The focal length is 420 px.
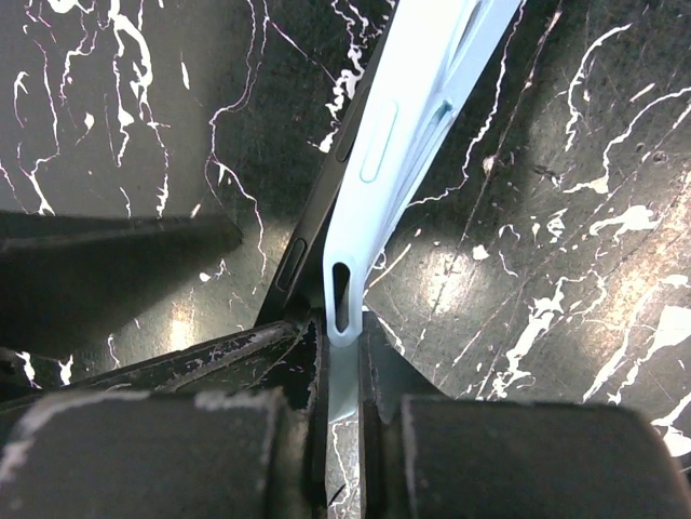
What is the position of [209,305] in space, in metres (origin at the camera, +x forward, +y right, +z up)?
(0.224, -0.074, -0.022)

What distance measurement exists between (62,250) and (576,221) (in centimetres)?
16.9

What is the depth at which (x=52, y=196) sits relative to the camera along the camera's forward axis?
8.78 inches

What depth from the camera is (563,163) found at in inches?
5.94

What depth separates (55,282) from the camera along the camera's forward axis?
11.8 centimetres

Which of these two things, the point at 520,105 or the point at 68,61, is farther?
the point at 68,61

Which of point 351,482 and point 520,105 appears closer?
point 520,105

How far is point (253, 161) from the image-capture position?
18.3 centimetres

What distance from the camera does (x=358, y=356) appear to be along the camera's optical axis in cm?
11.2

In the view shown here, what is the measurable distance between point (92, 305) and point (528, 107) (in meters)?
0.16

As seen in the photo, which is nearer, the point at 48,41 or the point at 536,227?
the point at 536,227

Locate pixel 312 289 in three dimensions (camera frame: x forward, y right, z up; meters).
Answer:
(0.126, -0.011, -0.007)

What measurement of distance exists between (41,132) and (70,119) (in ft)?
0.07

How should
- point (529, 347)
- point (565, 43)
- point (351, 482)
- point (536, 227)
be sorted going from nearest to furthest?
point (565, 43) → point (536, 227) → point (529, 347) → point (351, 482)

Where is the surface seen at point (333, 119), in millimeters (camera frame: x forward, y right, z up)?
(167, -7, 57)

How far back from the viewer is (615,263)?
6.30 inches

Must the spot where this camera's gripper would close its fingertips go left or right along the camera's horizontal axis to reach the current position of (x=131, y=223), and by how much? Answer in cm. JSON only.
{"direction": "left", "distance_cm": 6.4}

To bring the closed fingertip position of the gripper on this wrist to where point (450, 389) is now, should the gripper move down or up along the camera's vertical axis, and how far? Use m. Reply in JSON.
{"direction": "down", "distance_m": 0.042}

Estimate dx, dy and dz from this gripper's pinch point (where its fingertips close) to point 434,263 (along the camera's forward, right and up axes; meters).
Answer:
(0.031, 0.038, 0.020)

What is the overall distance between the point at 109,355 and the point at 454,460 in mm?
284

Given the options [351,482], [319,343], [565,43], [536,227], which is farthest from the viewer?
[351,482]

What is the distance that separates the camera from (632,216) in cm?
15.2

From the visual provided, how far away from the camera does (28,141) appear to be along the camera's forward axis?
212mm

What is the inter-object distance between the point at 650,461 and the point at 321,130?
15.8cm

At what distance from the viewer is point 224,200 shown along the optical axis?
0.641ft

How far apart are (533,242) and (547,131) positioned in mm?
42

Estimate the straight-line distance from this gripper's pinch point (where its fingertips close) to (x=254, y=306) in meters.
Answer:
0.08
